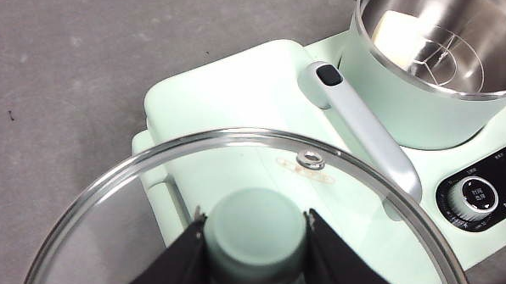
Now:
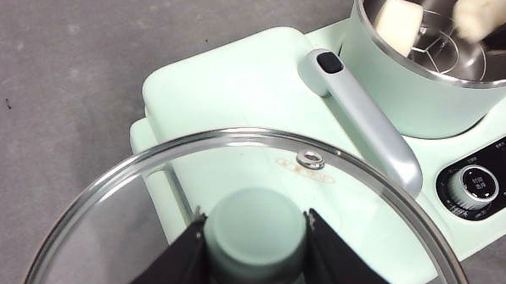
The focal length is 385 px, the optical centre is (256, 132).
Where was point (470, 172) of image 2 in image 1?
[470, 183]
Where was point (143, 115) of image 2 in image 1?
[145, 127]
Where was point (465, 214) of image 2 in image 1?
[465, 225]
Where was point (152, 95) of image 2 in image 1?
[153, 105]
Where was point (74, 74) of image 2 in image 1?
[76, 86]
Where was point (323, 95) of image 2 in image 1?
[322, 107]
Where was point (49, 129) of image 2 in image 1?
[51, 141]
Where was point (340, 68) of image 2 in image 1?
[340, 80]
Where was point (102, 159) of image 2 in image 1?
[103, 171]
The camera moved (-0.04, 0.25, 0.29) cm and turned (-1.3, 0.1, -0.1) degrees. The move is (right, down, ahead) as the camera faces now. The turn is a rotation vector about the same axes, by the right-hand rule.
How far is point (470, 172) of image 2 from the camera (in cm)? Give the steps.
Same point in image 1: (470, 183)
Lens distortion: small
Corrected for the turn = (470, 183) rotated by (1.3, -0.1, 0.1) degrees = (468, 174)
Disparity in x = 468 - 470 = -2 px, too small to triangulate
Depth by eye ~ 31.8 cm
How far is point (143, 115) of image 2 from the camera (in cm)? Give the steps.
Same point in image 1: (145, 127)
Lens distortion: small
Corrected for the turn = (145, 127) rotated by (1.3, -0.1, 0.1) degrees = (144, 118)
Disparity in y = 118 - 115 = 3 px, too small to triangulate
Depth by eye ~ 42.4 cm
